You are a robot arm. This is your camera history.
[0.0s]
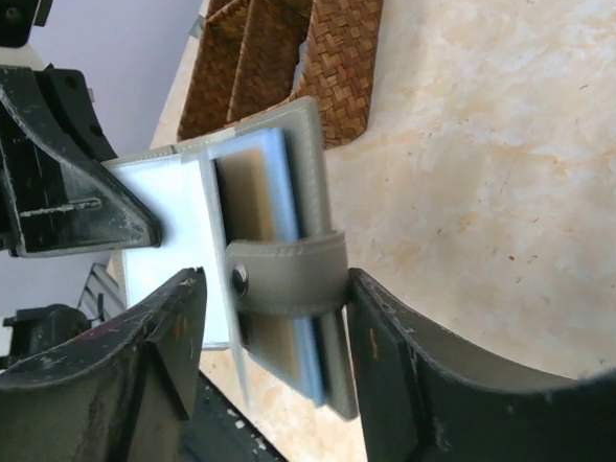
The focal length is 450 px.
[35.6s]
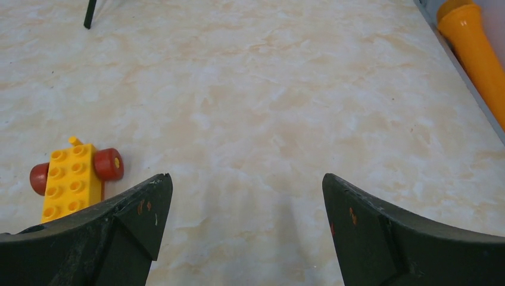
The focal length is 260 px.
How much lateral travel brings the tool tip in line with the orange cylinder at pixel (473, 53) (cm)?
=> The side-to-side move that centers the gripper on the orange cylinder at pixel (473, 53) is 29.0 centimetres to the right.
